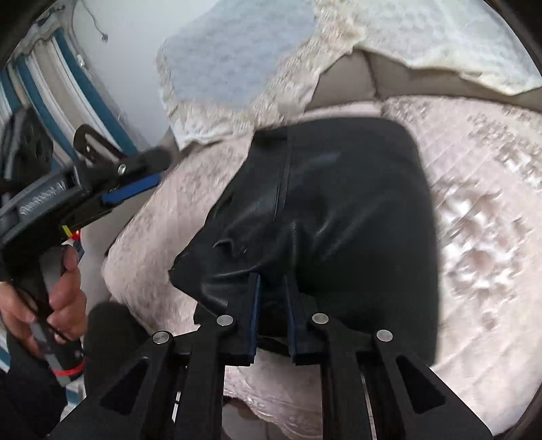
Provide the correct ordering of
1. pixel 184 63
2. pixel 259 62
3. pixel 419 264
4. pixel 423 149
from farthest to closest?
pixel 184 63, pixel 259 62, pixel 423 149, pixel 419 264

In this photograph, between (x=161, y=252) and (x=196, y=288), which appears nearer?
(x=196, y=288)

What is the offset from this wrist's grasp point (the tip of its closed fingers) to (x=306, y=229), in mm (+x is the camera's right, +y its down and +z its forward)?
(24, -35, 9)

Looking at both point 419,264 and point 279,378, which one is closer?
point 419,264

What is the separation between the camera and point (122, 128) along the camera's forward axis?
3.497 ft

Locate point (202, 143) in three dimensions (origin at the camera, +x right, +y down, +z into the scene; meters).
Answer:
(-0.231, -0.290, 0.657)

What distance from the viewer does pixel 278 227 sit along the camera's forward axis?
0.463 ft

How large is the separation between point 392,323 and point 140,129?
68.51 inches

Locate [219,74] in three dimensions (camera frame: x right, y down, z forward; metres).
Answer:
(-0.150, -0.458, 0.492)

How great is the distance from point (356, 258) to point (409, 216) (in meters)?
0.056

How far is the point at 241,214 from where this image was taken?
0.500ft

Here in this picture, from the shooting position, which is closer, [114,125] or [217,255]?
[217,255]

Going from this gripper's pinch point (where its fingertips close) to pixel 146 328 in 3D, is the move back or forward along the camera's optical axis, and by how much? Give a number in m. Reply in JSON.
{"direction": "forward", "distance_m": 0.097}

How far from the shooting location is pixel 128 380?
1.68 inches

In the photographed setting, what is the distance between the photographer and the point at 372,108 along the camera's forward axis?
0.404 metres

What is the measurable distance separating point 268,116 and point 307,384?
0.567 metres

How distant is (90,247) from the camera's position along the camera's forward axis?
45.6cm

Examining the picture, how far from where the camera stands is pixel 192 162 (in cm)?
61.8

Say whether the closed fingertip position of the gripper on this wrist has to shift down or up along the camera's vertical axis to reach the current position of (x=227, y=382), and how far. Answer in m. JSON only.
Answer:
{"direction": "down", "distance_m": 0.102}

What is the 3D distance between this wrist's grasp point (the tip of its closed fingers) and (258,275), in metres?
0.017

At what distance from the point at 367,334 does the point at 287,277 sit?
5.3cm

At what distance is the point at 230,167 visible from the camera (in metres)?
0.436

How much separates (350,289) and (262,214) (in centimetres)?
7.9

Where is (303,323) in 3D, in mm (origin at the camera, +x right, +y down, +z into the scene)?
(14, 39, 78)

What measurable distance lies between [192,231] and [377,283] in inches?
11.08

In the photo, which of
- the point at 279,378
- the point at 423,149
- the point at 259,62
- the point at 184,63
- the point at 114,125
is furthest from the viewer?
the point at 114,125

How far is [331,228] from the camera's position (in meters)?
0.135
